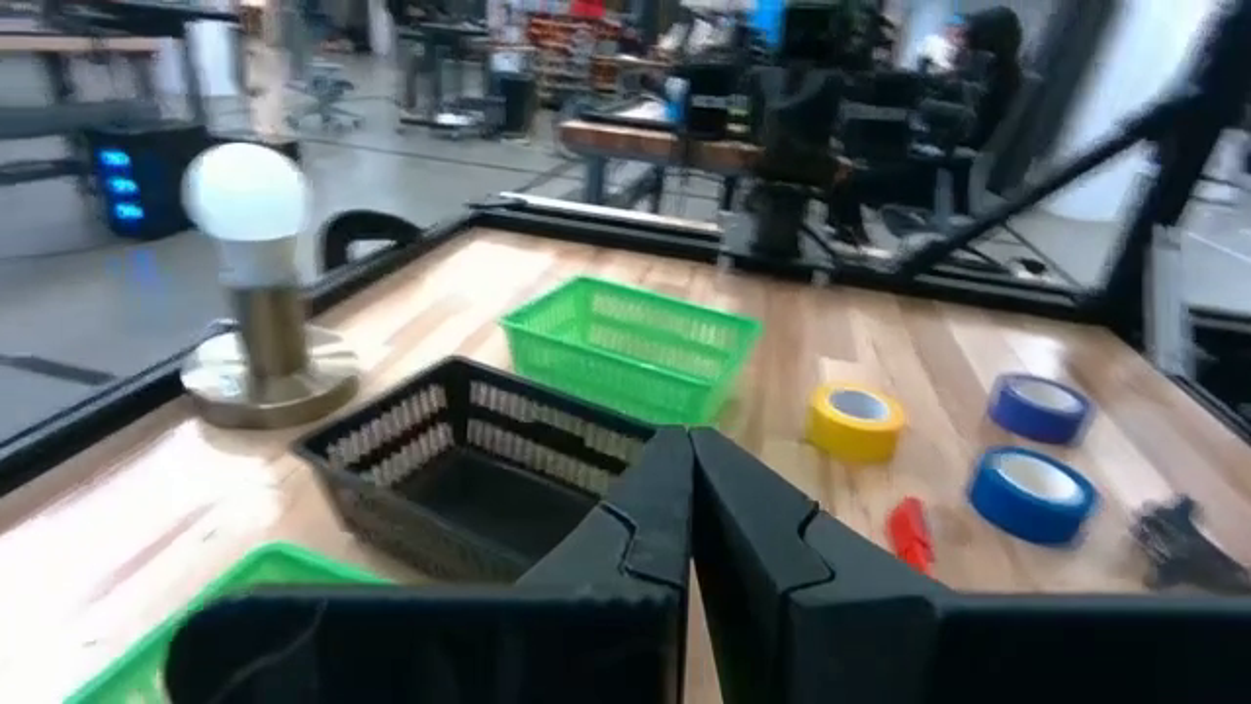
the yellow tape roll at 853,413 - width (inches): 2.2
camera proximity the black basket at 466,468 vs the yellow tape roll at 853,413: black basket
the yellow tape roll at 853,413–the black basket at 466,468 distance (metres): 0.261
